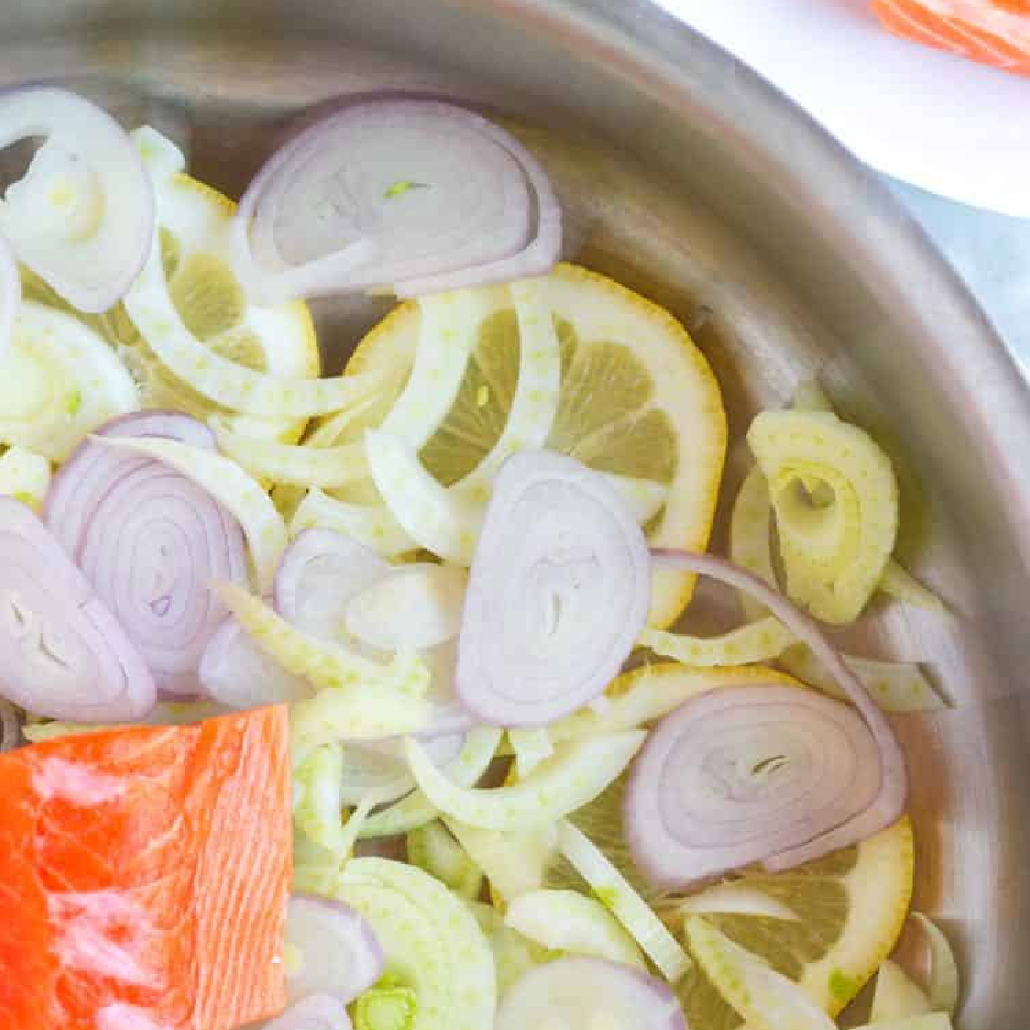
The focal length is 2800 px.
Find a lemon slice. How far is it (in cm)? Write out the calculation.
Location: (598, 401)
Edge pixels: (356, 352), (721, 440)
Apparent span = √((721 − 356)² + (440 − 352)²) = 375 px
Actual span ≈ 6.0 cm
Distance = focal length × actual span / apparent span = 2800 × 6.0 / 375 = 44.8 cm
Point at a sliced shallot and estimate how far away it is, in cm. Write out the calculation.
Location: (761, 764)
Edge pixels: (647, 880), (853, 673)
Apparent span = √((853 − 647)² + (880 − 673)²) = 292 px
Actual span ≈ 4.6 cm
Distance = focal length × actual span / apparent span = 2800 × 4.6 / 292 = 44.1 cm
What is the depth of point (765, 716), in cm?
44.0
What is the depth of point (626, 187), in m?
0.439
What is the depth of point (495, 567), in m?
0.435
